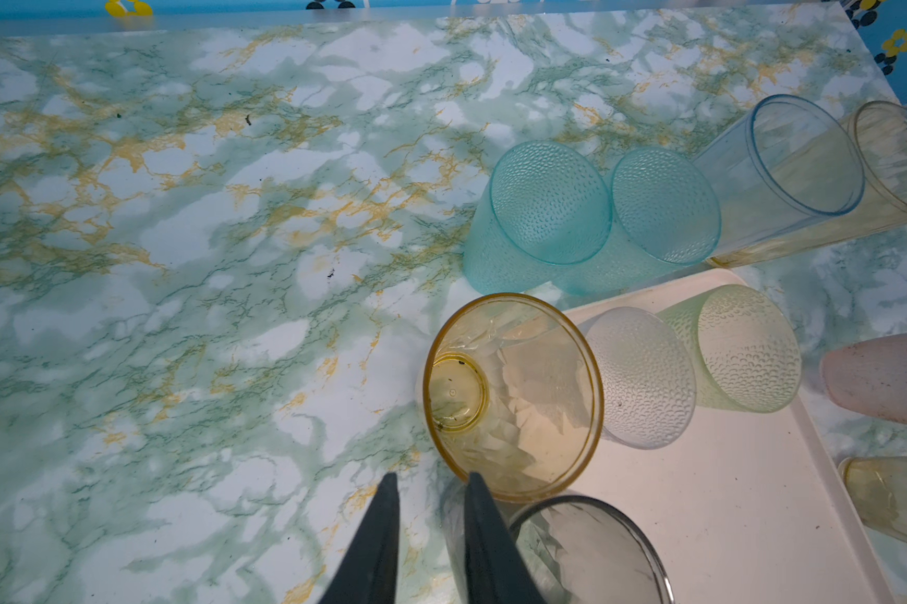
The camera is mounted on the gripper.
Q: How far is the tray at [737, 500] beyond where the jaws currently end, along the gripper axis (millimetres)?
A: 126 millimetres.
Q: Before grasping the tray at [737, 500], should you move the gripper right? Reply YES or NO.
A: YES.
